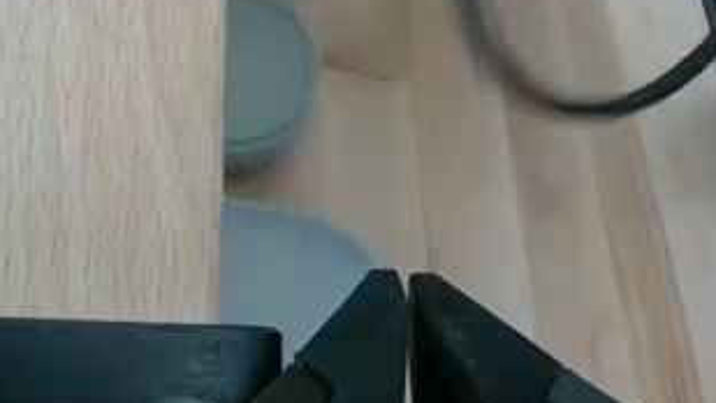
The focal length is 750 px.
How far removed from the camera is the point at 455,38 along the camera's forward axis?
0.352 metres

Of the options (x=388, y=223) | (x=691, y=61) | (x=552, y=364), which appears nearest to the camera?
(x=552, y=364)

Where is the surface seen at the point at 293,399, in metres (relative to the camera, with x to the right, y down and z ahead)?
(-0.006, 0.018, 0.068)

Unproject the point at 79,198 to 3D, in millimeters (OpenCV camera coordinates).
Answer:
(-47, -1, 125)

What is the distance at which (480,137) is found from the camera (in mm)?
338

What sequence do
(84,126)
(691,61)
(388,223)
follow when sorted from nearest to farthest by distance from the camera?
(84,126), (388,223), (691,61)

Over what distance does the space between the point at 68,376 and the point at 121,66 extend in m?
0.068

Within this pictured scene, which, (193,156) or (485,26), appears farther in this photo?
(485,26)

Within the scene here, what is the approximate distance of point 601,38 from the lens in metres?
0.380

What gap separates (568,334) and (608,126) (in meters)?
0.109

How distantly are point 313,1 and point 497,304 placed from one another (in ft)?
0.497

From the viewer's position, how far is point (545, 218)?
13.11 inches

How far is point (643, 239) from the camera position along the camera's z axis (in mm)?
344

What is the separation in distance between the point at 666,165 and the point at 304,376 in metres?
0.334

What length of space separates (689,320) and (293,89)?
0.202 m

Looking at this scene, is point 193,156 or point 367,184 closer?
point 193,156

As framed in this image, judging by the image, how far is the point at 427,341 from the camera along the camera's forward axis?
87 millimetres

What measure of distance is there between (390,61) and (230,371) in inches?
10.07

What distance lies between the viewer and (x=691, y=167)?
0.373 metres

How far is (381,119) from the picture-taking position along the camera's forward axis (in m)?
0.321

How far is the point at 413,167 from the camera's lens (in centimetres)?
31.9

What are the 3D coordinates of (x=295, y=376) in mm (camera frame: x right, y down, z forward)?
(-6, 17, 73)

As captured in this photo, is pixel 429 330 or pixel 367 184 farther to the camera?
pixel 367 184
